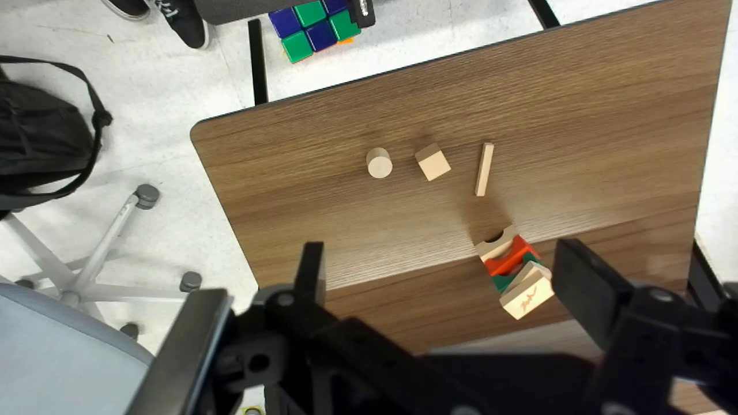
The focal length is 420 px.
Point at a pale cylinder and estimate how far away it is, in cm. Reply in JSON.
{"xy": [377, 156], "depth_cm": 50.0}
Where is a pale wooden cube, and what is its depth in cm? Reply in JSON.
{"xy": [431, 160], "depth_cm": 50.9}
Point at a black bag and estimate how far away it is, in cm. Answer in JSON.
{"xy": [49, 147], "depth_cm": 102.3}
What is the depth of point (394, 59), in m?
1.179
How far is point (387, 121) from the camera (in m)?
0.507
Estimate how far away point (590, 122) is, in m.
0.523
